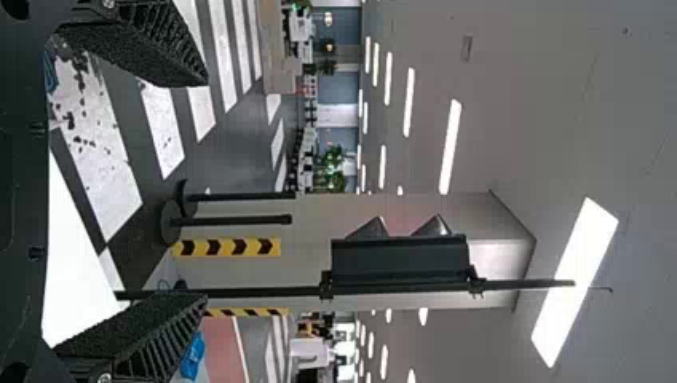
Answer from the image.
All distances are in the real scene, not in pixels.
distance the spot at <511, 281> to the spot at <566, 131>:
1.1 m
the spot at <548, 265> distance from viewpoint:
2.4 m
farther target (the spot at <511, 281>, the spot at <216, 249>):
The spot at <216, 249>
the spot at <508, 110> depth estimate:
2.9 m
